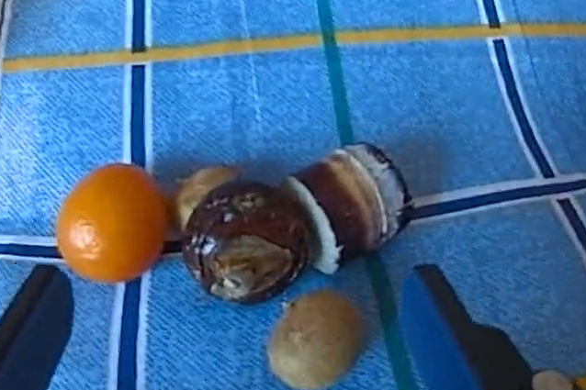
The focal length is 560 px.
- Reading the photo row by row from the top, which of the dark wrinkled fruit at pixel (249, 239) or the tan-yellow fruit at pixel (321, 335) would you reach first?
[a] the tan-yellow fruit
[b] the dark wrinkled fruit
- [b] the dark wrinkled fruit
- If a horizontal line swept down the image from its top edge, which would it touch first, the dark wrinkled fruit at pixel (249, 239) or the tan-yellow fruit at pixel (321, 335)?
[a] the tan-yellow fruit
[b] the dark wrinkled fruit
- [b] the dark wrinkled fruit
